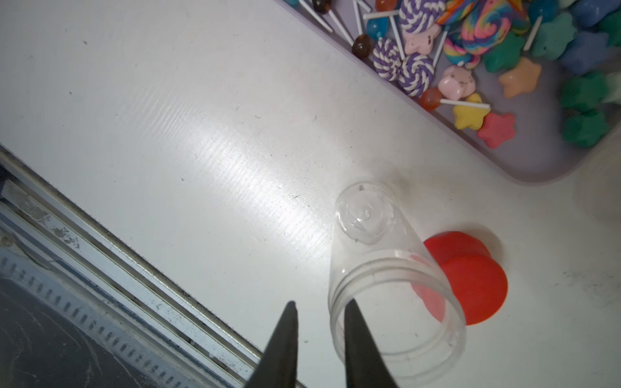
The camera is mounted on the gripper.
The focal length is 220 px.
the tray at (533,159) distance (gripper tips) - 7.9 inches
